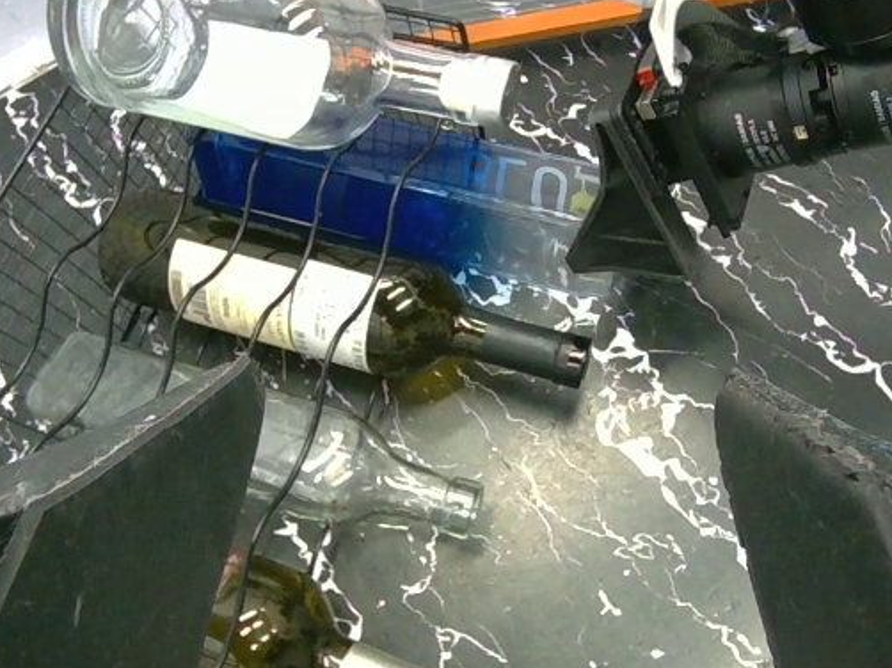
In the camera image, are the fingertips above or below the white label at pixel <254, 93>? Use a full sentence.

The fingertips appear below the white label at pixel <254, 93> in the camera image.

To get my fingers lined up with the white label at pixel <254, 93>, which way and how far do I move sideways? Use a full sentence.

Lining my fingers up with the white label at pixel <254, 93> takes a sideways move of 120 mm left.

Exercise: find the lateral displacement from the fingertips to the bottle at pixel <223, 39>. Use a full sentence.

Seen from the wrist camera, the bottle at pixel <223, 39> is offset from the fingertips by 138 mm left.

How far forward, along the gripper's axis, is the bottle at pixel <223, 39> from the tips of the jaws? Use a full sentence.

Only counting the approach direction, the bottle at pixel <223, 39> is forward of the fingertip plane by 269 mm.

